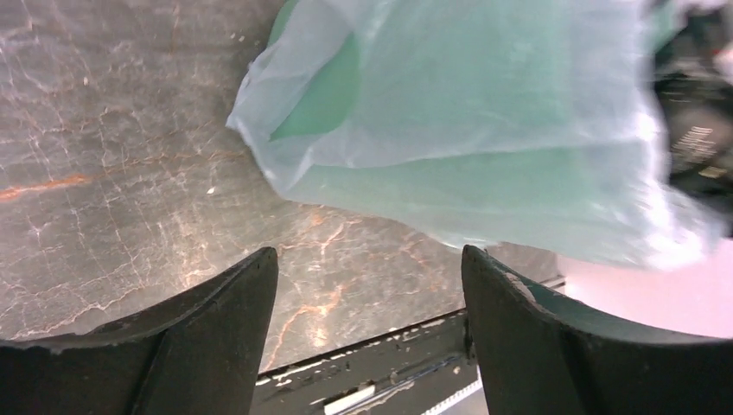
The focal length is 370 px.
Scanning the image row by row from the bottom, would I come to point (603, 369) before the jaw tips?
Yes.
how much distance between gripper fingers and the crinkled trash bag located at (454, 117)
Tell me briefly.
Around 2.6 inches to the crinkled trash bag.
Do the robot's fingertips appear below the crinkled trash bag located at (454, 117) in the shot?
Yes.
